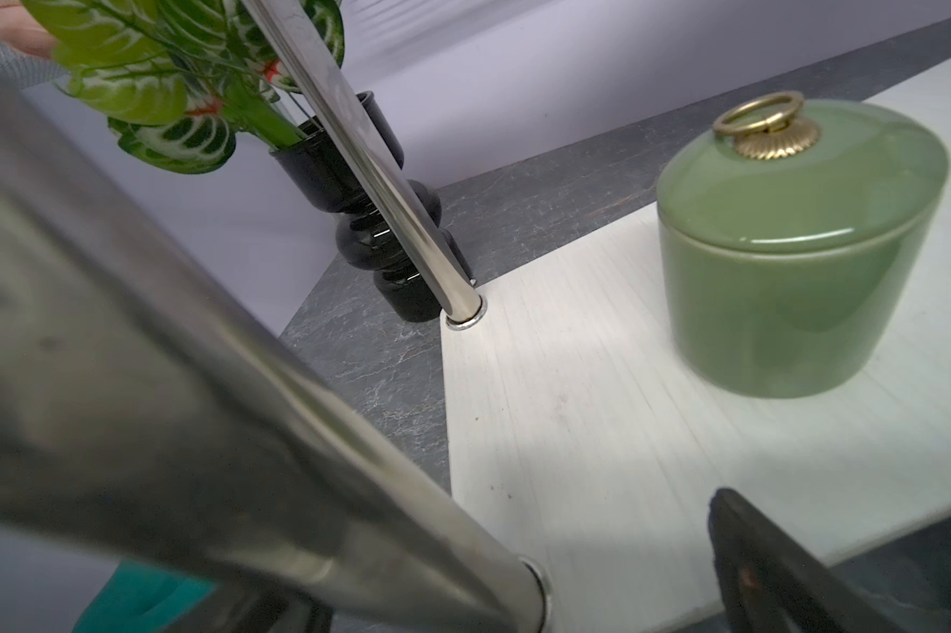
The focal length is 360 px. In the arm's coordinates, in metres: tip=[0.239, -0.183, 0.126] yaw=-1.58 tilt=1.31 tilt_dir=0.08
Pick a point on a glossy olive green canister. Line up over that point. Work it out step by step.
Glossy olive green canister: at (792, 234)
Where the gripper would land: (567, 566)
Error right in the picture ≈ 0.085 m
Error up in the picture ≈ 0.048 m
Picture right, in the arm's axes = (cos(yaw), sin(yaw)) = (cos(-1.58), sin(-1.58)) = (-0.009, -1.000)
Picture up, in the arm's axes = (-sin(yaw), cos(yaw)) = (1.000, -0.009)
Move = error right × picture right + error up × picture up = 0.085 × (-0.009, -1.000) + 0.048 × (1.000, -0.009) = (0.047, -0.085) m
New position = tip + move = (0.239, -0.183) + (0.047, -0.085) = (0.286, -0.268) m
Length of the move = √(0.047² + (-0.085)²) = 0.097 m
Already lined up (within 0.02 m)? 0.097 ≥ 0.02, so no
